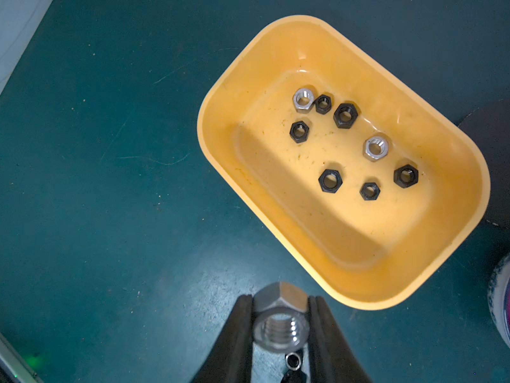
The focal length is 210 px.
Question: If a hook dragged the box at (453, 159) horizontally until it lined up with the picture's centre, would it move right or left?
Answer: left

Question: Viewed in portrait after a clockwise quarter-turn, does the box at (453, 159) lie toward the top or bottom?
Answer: bottom

